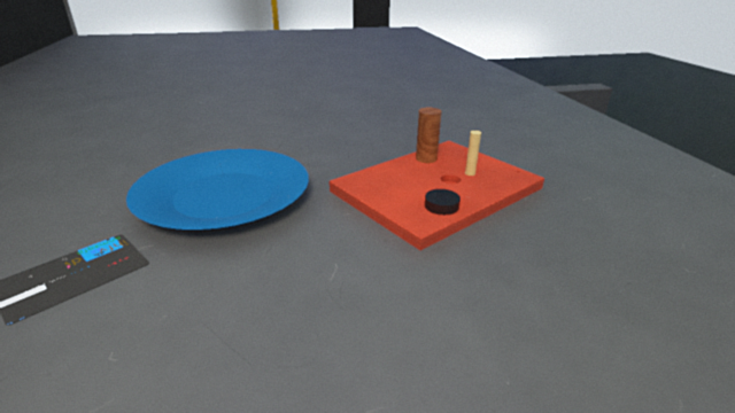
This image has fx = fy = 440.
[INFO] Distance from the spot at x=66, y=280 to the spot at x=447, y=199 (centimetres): 28.3 cm
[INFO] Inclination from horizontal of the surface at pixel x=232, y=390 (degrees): 0°
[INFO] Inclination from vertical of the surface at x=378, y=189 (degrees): 90°
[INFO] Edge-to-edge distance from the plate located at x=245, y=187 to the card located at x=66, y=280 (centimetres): 1.9 cm
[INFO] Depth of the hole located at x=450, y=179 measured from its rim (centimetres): 0.7 cm
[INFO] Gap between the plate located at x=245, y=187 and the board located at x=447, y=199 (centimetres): 1.9 cm
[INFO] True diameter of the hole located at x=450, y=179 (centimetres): 1.9 cm
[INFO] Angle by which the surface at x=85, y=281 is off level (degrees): 0°
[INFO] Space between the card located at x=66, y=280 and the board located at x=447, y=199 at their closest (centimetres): 16.4 cm
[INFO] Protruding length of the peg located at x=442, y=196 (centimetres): 0.9 cm
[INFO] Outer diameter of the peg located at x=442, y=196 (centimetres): 2.9 cm
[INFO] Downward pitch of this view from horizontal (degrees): 30°
